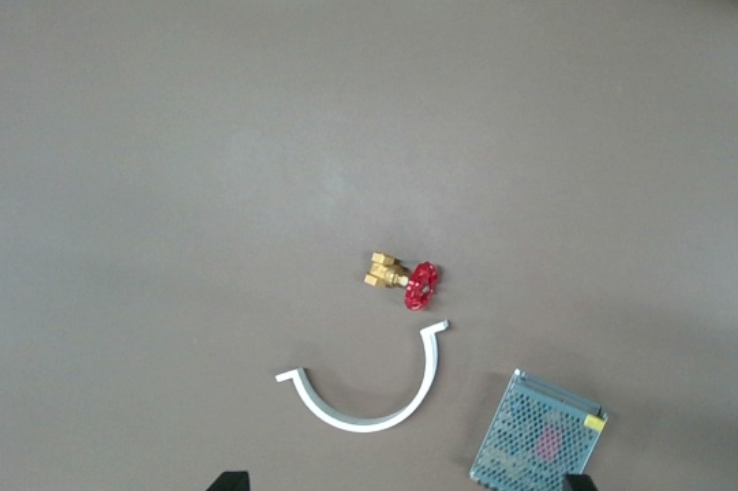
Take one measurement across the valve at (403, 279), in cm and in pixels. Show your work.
Physical size ≈ 7.2 cm
Edges: (369, 268), (433, 290)
Size in the image = √((433 - 369)² + (290 - 268)²) = 68 px
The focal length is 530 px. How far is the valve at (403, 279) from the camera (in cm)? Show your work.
Depth = focal length × physical size / size in the image = 530 × 7.2 / 68 = 56.1 cm
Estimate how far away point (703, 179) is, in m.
0.52
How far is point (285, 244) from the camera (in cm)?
59.2
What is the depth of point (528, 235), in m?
0.55
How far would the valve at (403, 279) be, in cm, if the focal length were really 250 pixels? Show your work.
Depth = focal length × physical size / size in the image = 250 × 7.2 / 68 = 26.5 cm
